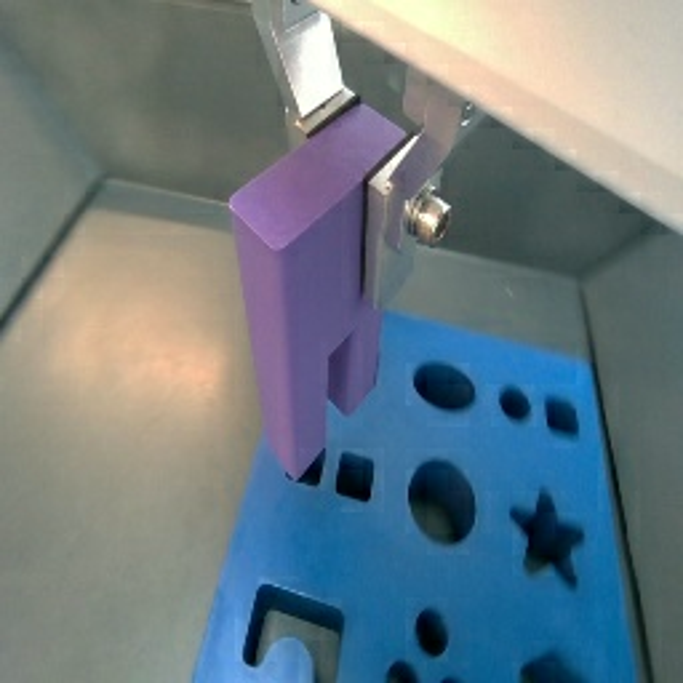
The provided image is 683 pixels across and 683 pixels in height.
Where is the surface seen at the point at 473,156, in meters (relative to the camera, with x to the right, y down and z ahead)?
(0.132, -0.132, 0.392)

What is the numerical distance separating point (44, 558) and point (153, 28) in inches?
13.42

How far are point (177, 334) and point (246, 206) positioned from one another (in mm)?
284

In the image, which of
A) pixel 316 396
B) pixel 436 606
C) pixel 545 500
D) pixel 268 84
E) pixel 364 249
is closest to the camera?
pixel 364 249

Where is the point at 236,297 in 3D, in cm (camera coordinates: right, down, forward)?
(-9.5, -3.2, 40.3)

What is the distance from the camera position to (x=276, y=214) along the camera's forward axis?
119 millimetres

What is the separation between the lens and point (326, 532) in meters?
0.252

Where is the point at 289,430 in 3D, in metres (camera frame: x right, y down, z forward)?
(-0.017, 0.026, 0.162)

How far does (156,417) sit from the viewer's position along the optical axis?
1.112 feet

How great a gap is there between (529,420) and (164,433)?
0.912 ft

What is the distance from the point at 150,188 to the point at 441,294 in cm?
33.8

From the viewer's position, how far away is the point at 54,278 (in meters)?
0.404

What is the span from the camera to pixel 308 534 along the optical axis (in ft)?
0.823

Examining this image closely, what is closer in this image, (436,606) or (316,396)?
(316,396)

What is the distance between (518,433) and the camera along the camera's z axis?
289mm

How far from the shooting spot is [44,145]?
0.441 meters

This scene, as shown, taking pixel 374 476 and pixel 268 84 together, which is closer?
pixel 374 476

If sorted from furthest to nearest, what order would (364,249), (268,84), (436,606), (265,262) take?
(268,84), (436,606), (364,249), (265,262)

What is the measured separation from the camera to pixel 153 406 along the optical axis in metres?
0.343

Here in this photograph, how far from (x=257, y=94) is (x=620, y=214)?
1.148ft

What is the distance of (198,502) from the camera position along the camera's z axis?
0.307 m

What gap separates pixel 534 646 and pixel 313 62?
0.245m

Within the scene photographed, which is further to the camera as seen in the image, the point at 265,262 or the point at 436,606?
the point at 436,606
